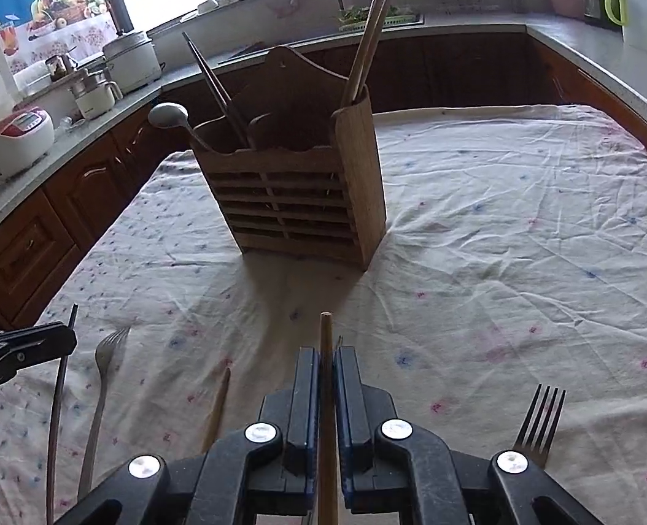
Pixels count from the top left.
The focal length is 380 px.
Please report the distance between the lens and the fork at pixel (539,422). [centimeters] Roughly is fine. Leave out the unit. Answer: 19
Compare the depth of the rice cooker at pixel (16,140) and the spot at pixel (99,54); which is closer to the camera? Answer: rice cooker at pixel (16,140)
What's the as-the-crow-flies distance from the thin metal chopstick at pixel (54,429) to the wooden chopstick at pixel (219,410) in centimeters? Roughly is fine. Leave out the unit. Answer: 18
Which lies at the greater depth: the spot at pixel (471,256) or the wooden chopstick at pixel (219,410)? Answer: spot at pixel (471,256)
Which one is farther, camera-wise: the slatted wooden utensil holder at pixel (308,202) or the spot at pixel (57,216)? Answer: spot at pixel (57,216)
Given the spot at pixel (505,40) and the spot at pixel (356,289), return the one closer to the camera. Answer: spot at pixel (356,289)
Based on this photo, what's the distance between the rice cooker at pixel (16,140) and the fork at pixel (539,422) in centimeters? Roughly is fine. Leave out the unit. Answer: 147
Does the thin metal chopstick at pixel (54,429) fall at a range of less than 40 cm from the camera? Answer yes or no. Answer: yes
